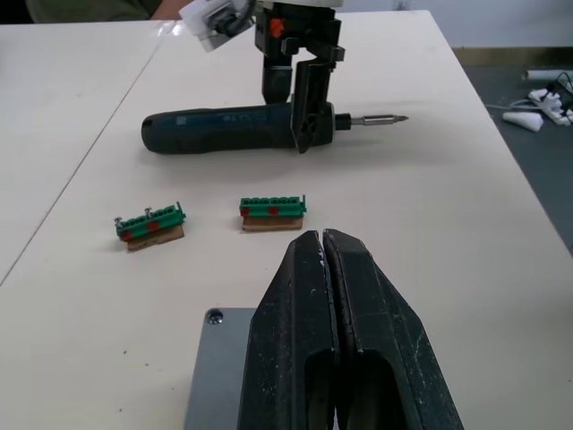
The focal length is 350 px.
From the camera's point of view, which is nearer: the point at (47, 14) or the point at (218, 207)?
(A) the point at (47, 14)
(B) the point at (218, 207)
(B) the point at (218, 207)
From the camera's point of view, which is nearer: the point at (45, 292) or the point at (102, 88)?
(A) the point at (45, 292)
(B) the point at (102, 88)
(A) the point at (45, 292)
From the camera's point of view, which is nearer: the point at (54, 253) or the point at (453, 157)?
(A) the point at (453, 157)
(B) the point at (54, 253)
(B) the point at (54, 253)
